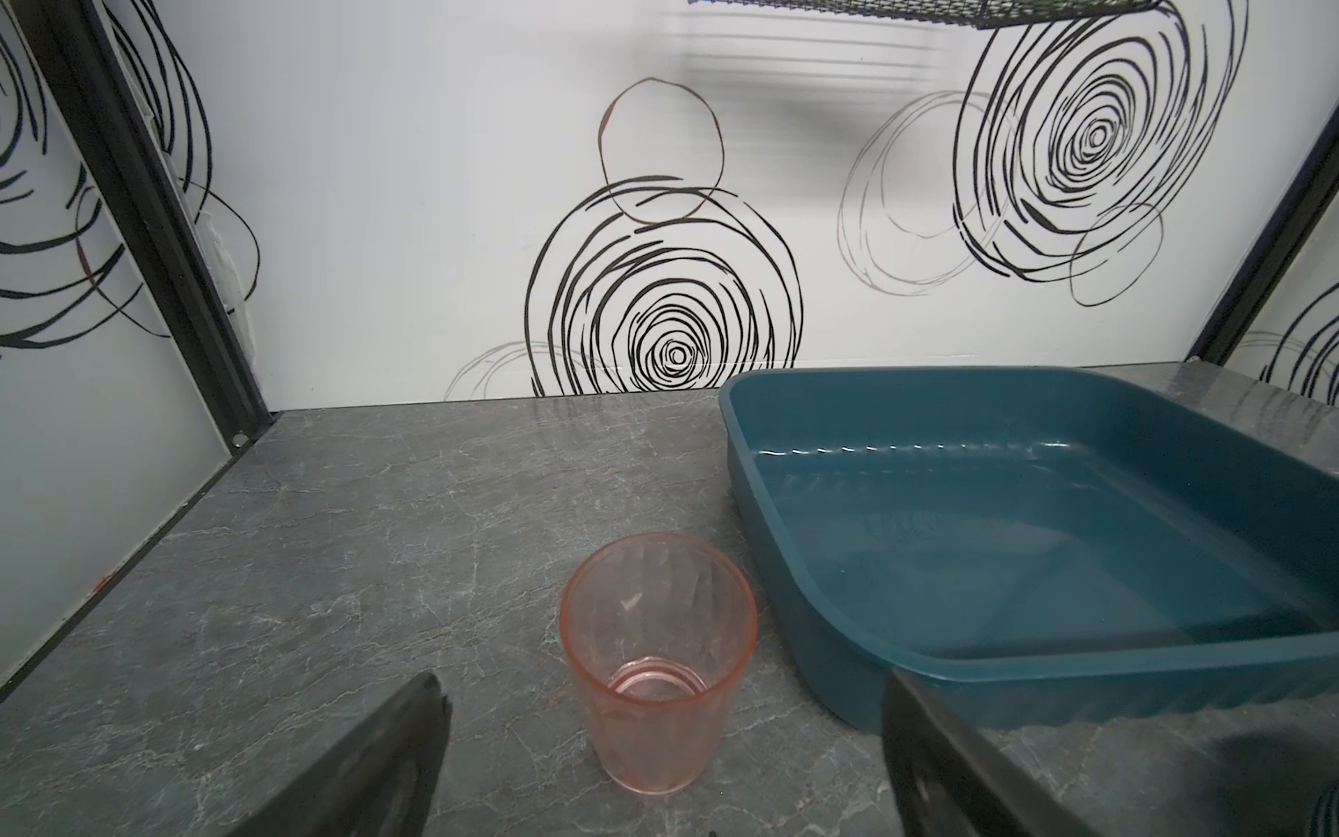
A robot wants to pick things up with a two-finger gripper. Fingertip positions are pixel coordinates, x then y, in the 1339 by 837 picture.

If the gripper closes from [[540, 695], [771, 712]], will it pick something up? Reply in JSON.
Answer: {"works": true}

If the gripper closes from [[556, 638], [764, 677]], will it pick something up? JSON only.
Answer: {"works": true}

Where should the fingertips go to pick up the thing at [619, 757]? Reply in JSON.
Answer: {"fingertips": [[548, 654], [766, 660]]}

